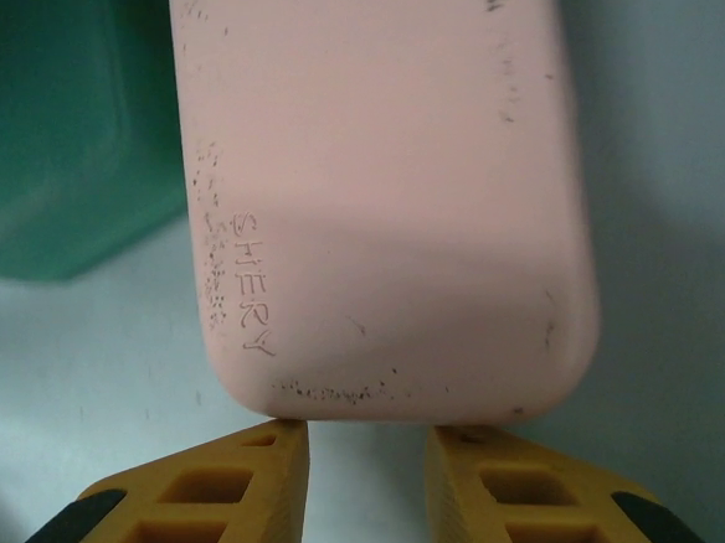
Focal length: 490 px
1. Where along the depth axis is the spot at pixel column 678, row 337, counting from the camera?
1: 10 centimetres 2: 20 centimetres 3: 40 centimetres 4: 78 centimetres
1
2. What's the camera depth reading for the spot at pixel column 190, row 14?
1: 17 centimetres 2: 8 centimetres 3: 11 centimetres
2
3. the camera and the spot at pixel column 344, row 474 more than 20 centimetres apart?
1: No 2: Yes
1
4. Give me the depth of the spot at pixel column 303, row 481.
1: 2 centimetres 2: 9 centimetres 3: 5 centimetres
2
